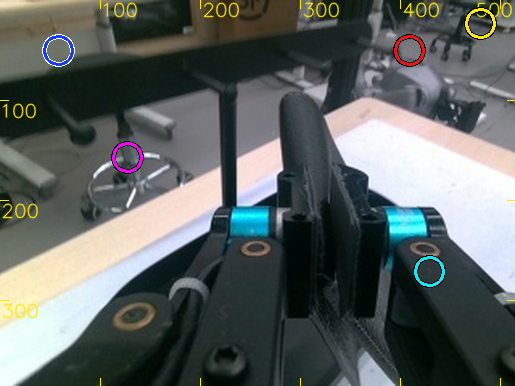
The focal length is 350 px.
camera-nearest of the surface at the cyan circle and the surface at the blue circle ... the surface at the cyan circle
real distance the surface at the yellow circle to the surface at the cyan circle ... 491 cm
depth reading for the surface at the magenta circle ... 110 cm
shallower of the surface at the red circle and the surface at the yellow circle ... the surface at the red circle
